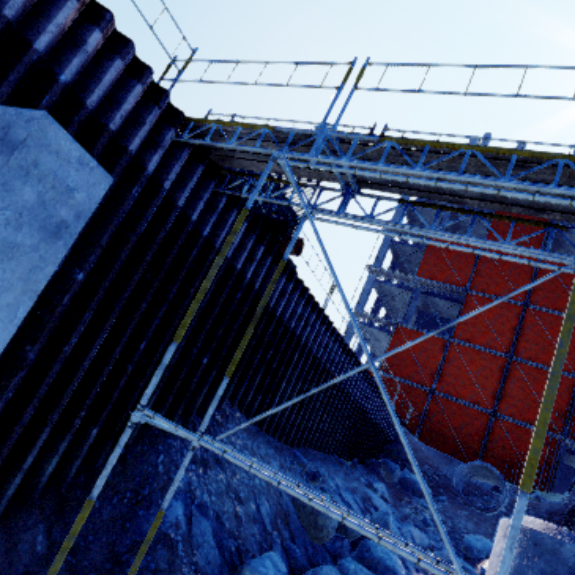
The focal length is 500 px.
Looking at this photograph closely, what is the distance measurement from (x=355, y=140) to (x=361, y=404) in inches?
621

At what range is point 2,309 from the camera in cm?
267

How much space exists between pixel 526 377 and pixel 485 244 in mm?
30941

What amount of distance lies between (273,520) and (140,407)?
6553 millimetres

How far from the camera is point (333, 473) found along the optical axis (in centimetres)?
1754

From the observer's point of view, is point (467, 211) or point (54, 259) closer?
point (54, 259)

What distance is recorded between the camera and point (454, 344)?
36.9 m

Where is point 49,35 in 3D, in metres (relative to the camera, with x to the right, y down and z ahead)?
(-3.03, -3.21, 6.02)

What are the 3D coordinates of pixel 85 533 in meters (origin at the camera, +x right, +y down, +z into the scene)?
(-3.22, 3.87, 8.14)

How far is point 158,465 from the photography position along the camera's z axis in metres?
9.51

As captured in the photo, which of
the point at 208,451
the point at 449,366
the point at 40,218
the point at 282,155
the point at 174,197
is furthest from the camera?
the point at 449,366

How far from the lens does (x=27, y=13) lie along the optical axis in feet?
19.2

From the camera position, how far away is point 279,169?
871cm

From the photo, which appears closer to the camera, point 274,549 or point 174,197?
point 174,197

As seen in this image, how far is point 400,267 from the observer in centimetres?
4864

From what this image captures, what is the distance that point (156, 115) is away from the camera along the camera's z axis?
787 cm

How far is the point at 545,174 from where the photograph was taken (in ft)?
20.2

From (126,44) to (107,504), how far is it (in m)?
7.39

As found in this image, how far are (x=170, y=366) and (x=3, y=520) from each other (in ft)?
11.8

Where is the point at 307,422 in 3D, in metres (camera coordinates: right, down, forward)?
(0.61, 4.30, 16.69)

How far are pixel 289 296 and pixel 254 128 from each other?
649 centimetres

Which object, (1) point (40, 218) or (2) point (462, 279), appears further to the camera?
(2) point (462, 279)

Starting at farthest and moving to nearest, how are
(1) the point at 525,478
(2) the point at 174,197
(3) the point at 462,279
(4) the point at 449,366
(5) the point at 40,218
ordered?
1. (3) the point at 462,279
2. (4) the point at 449,366
3. (2) the point at 174,197
4. (1) the point at 525,478
5. (5) the point at 40,218
